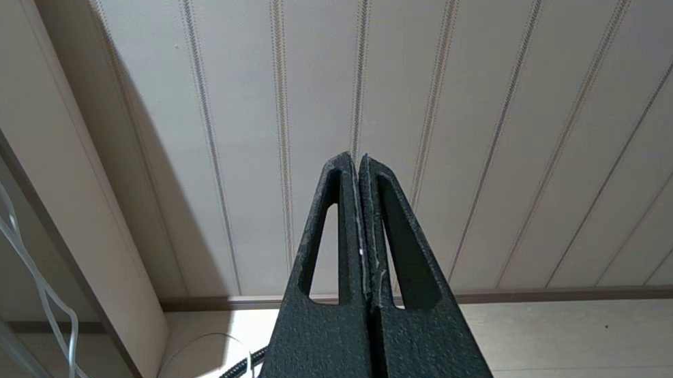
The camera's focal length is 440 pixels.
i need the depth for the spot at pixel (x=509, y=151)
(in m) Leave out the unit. 0.716
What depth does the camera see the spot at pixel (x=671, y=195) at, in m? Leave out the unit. 0.796
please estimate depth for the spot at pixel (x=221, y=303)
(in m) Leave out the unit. 0.967
